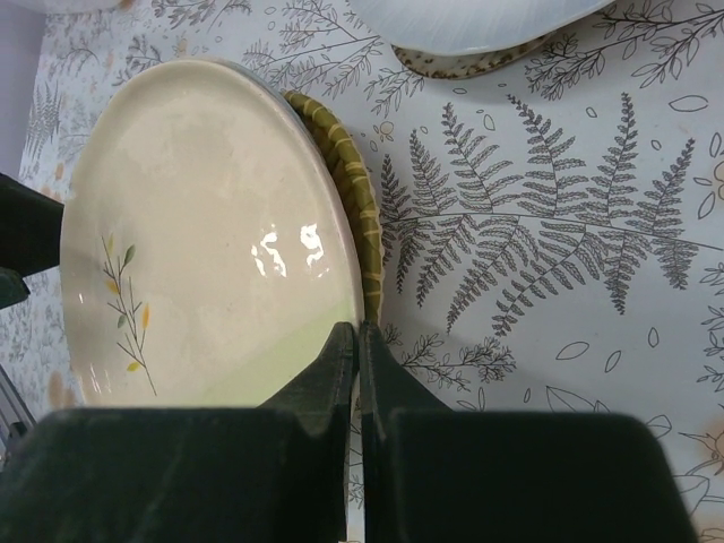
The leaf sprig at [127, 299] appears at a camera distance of 0.24 meters.
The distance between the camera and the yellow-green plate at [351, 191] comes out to 0.15 meters.
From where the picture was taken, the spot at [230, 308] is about 0.19 meters away.
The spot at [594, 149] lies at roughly 0.16 meters from the camera.
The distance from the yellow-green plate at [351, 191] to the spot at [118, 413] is 0.13 meters.
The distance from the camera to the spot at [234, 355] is 0.19 meters.
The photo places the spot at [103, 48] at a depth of 0.45 meters.
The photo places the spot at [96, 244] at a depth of 0.25 meters.
